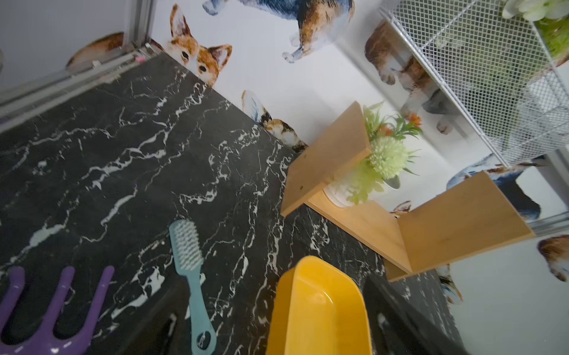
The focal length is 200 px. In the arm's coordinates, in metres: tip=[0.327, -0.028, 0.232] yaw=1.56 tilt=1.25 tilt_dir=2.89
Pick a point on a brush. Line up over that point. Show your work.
Brush: at (186, 252)
Going straight down, the gripper lands at: (166, 326)
Error right in the picture: about -0.003 m
Error up in the picture: about 0.077 m
Picture right, in the arm's axes = (cos(yaw), sin(yaw)) = (cos(1.56), sin(1.56)) = (0.011, 1.000)
Picture up, in the arm's axes = (-sin(yaw), cos(yaw)) = (-1.000, 0.011)
Move = error right * picture right + error up * picture up = -0.003 * (0.011, 1.000) + 0.077 * (-1.000, 0.011) = (-0.077, -0.002) m
Target = tip + move = (0.327, -0.028) + (-0.077, -0.002) = (0.250, -0.030) m
Length of the move = sqrt((-0.077)^2 + (-0.002)^2) = 0.077 m
Lined up to begin with (within 0.02 m)? 0.077 >= 0.02, so no
